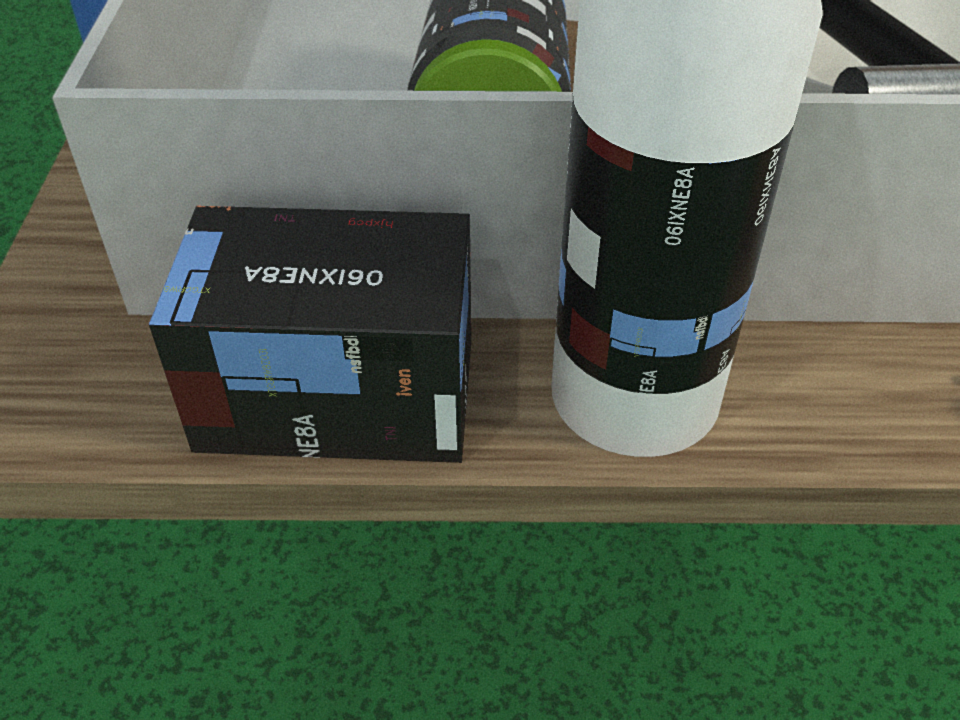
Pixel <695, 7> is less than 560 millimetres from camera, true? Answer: yes
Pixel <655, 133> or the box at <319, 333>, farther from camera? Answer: the box at <319, 333>
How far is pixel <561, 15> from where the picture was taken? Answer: 520 millimetres
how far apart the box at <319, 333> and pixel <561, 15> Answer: 246 millimetres
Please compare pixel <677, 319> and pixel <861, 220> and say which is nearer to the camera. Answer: pixel <677, 319>
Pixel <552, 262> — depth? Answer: 461 millimetres
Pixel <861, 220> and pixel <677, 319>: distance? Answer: 127 millimetres
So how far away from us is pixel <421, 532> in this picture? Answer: 1434 millimetres
